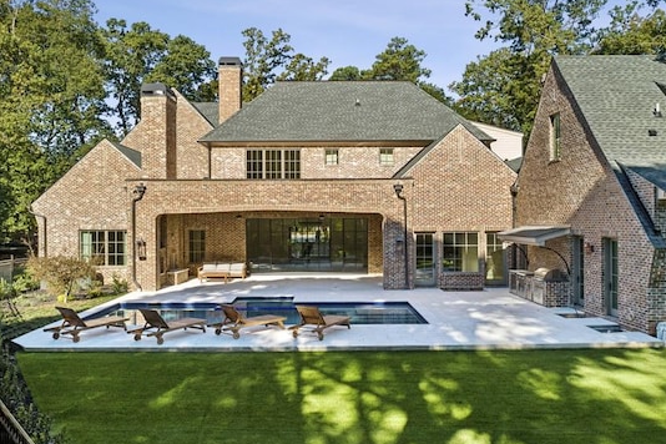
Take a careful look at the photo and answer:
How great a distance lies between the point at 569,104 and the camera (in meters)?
15.9

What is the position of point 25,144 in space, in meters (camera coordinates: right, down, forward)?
(-17.61, -4.46, 28.67)

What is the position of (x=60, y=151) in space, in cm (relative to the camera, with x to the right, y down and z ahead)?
(-1805, -467, 3318)

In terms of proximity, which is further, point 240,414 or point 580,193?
point 580,193

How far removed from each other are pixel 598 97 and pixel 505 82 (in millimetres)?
26977

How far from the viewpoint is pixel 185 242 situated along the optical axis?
23.8 metres

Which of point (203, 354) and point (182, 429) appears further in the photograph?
point (203, 354)

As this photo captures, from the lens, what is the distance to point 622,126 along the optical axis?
47.4 feet

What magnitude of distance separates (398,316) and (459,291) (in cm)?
532

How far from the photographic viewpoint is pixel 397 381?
884cm

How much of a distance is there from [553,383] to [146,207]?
51.9 ft

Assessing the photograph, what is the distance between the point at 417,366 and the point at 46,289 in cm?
1544

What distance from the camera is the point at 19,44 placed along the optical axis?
29929 mm

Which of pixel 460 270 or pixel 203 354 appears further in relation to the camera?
pixel 460 270

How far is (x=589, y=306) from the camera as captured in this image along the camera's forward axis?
14.6 meters

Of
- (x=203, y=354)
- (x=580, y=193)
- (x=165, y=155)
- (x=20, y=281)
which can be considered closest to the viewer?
(x=203, y=354)

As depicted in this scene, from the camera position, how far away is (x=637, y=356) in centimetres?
1049

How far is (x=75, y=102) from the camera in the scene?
121 ft

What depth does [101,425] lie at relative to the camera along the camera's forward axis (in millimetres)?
6973

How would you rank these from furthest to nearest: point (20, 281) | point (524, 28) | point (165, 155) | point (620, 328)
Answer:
point (524, 28)
point (165, 155)
point (20, 281)
point (620, 328)

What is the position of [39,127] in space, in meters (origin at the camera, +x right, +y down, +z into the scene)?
(-17.72, -5.68, 30.19)

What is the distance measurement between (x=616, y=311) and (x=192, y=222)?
17.8m

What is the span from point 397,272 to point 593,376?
10318 millimetres
